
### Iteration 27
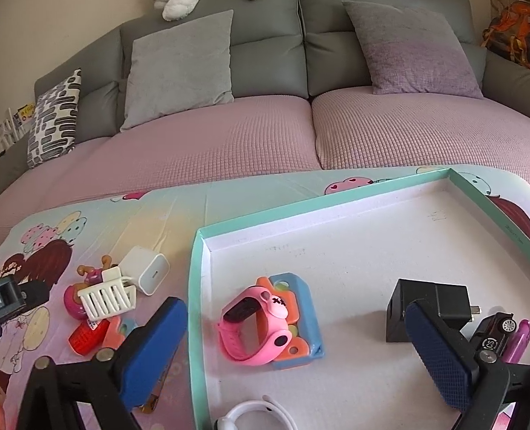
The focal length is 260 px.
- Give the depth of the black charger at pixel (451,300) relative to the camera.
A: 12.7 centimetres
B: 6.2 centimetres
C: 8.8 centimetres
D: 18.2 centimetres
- A
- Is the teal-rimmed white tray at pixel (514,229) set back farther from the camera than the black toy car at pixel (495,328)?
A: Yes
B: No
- A
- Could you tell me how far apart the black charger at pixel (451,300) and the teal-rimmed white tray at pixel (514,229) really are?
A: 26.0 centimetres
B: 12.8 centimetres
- B

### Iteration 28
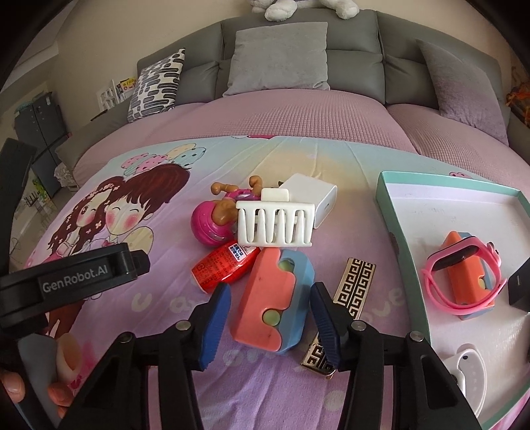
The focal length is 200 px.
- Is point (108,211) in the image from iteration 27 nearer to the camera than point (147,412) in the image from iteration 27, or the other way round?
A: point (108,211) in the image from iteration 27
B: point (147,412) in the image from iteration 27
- B
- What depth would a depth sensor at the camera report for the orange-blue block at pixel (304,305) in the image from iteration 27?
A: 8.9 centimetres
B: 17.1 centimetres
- B
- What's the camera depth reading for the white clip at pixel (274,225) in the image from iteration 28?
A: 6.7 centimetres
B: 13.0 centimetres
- B
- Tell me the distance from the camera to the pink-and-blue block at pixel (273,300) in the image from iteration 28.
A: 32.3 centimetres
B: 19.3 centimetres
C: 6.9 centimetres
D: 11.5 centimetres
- D
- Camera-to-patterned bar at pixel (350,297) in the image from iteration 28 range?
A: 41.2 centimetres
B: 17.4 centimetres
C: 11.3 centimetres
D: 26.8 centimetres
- C
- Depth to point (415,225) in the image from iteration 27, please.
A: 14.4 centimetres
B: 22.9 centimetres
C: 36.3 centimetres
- B
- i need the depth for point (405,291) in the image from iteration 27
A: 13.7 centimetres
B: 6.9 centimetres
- A
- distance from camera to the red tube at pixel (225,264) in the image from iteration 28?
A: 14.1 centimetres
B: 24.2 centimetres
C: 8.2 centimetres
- A
